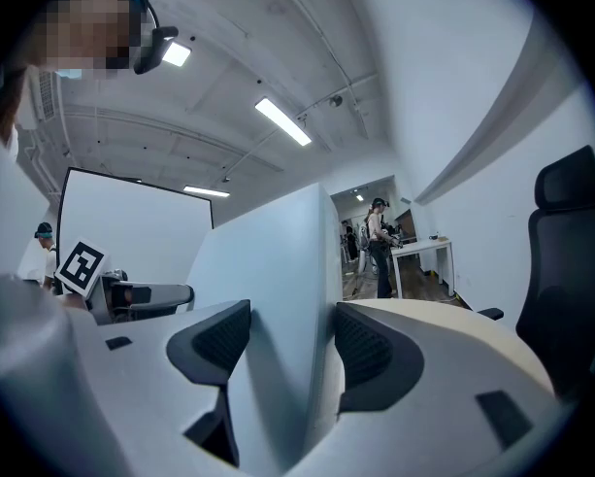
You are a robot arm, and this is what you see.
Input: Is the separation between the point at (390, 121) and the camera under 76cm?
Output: nope
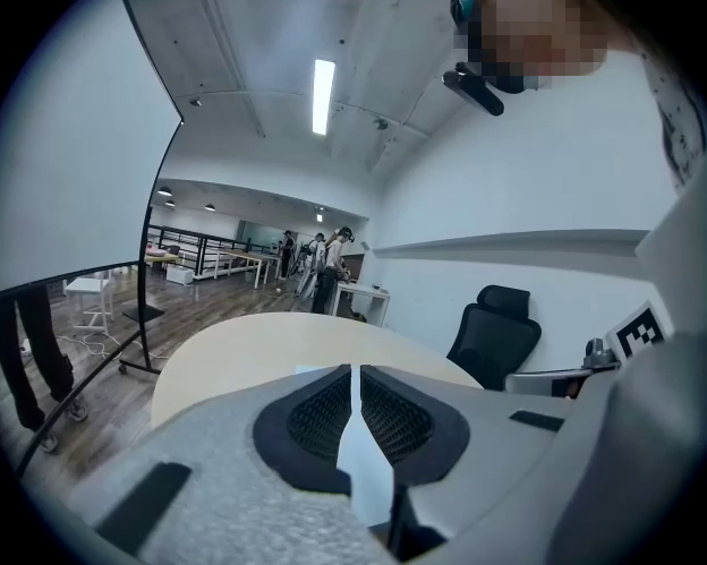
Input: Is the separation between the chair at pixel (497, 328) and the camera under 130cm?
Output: yep
